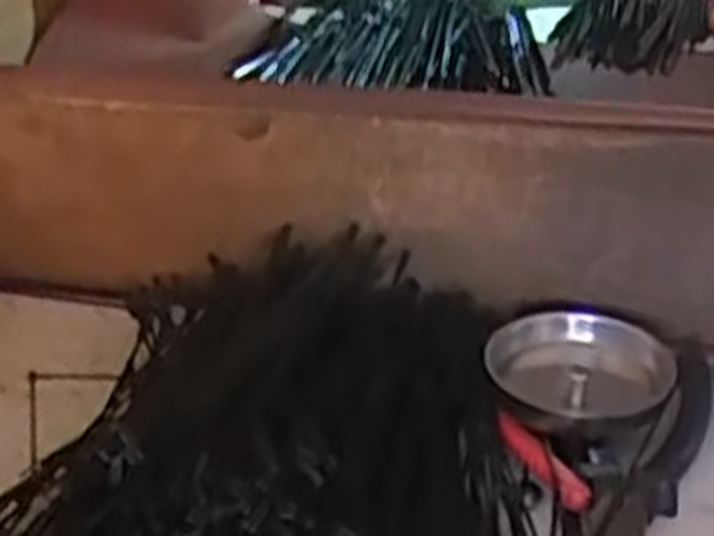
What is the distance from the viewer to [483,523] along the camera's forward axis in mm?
464

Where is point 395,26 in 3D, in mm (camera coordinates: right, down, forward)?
(27, -165, 876)

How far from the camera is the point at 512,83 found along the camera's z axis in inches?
33.40

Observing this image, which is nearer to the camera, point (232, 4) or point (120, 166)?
point (120, 166)

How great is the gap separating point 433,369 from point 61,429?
0.547 feet

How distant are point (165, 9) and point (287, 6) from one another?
11.9cm

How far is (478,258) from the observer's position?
1.917 feet

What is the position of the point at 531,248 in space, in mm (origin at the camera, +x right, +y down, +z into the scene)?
(80, -9, 573)

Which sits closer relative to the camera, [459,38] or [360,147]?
[360,147]

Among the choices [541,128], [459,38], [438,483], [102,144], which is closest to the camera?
[438,483]

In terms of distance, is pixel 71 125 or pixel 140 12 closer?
pixel 71 125

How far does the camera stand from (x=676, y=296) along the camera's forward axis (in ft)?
1.830

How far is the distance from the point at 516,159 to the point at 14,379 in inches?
9.99

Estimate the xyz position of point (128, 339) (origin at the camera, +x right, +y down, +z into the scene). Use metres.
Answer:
(-0.108, 0.034, 0.609)

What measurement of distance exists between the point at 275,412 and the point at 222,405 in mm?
20

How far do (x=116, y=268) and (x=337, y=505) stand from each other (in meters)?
0.253

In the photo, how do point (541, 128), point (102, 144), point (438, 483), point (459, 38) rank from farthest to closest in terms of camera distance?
point (459, 38) > point (102, 144) > point (541, 128) > point (438, 483)

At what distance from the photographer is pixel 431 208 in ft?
1.891

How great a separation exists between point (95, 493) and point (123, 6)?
0.559 metres

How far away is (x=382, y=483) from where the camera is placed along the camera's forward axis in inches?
18.26

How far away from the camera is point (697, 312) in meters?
0.558

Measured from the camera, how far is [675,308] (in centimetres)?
56.2

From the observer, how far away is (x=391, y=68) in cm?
85.2
